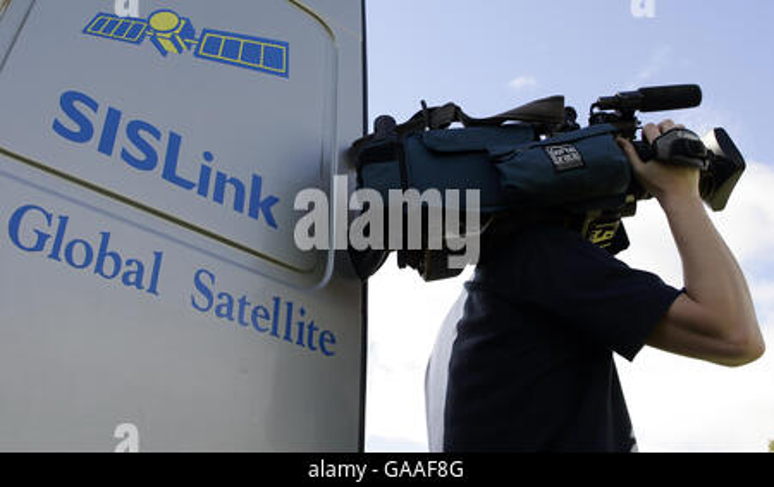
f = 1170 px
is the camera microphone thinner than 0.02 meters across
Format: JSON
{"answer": false}

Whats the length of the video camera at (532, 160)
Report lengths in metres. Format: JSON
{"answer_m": 0.57}

